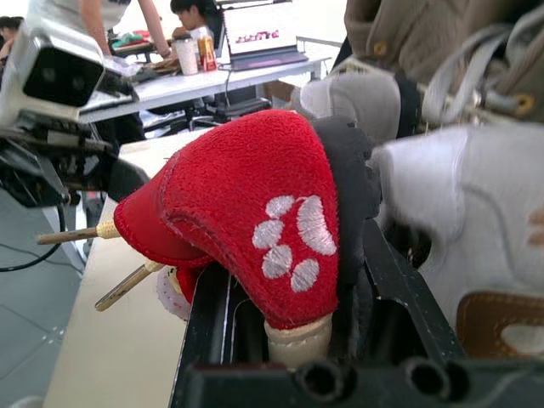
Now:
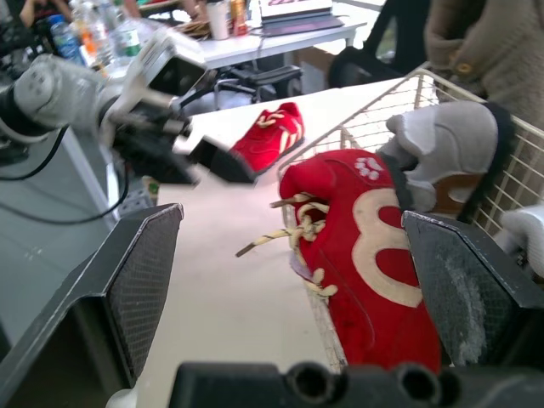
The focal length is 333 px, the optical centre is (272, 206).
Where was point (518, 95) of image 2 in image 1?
[431, 69]
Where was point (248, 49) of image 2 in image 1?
[215, 82]
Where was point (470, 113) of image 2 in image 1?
[370, 80]
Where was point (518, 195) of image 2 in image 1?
hidden
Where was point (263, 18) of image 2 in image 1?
[231, 55]
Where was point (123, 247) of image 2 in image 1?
on the gripper
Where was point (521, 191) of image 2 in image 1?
hidden
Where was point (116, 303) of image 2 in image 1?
on the gripper
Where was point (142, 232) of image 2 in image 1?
on the gripper
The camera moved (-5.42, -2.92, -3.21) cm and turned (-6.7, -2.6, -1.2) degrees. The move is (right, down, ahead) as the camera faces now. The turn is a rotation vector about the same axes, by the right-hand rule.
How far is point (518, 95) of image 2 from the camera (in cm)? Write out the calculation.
Same point in image 1: (431, 69)
Lens distortion: too large to triangulate
Depth by eye ≈ 20.8 cm
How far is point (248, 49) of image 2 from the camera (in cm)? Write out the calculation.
Same point in image 1: (215, 82)
Lens distortion: small
With the camera's turn undone = (215, 82) rotated by (6.7, 2.6, 1.2) degrees = (231, 35)
Parallax in x = 231 - 248 = -17 px
Pixels from centre = 231 - 272 = -41 px
Depth = (focal length · move right - pixels from centre · move ahead) / parallax = (333 · (-5.42) - (-41) · (-3.21)) / (-17) = (-1804.86 - 131.61) / (-17) = -1936.47 / (-17) = 113.9 cm
